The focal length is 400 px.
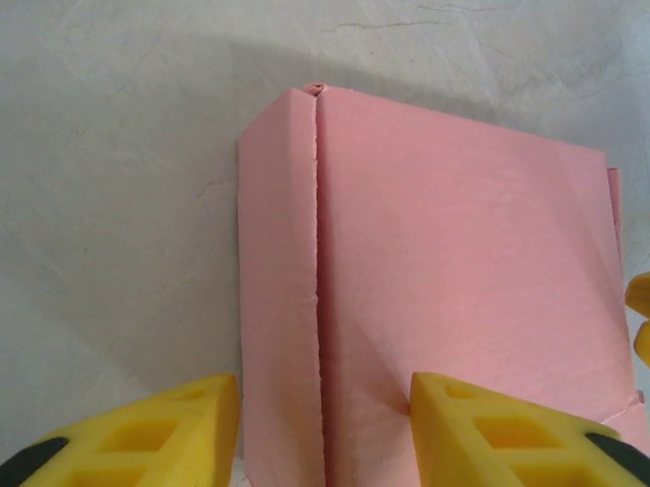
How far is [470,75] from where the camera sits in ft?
0.605

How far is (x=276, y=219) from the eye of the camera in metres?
0.094

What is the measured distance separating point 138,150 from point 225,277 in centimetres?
4.3

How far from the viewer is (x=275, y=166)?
0.310 ft

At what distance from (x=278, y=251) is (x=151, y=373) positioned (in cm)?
5.2

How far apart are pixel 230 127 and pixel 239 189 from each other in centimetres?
2.0

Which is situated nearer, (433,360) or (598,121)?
(433,360)

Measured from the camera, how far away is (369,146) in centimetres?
9.5

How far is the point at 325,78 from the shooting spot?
0.141 meters

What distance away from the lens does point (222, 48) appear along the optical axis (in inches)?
4.79

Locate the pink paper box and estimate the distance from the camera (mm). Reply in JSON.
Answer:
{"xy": [467, 264], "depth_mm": 112}

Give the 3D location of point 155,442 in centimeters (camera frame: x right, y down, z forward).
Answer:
(-3.0, 3.6, 7.2)

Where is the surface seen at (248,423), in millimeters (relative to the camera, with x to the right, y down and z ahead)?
(-20, 51, 113)

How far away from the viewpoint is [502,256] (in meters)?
0.121

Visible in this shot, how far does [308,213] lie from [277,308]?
0.080ft

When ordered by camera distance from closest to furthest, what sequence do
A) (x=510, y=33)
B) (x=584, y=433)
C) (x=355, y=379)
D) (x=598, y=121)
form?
(x=584, y=433) → (x=355, y=379) → (x=510, y=33) → (x=598, y=121)

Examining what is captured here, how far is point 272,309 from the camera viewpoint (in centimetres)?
9.7

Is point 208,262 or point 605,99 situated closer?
point 208,262
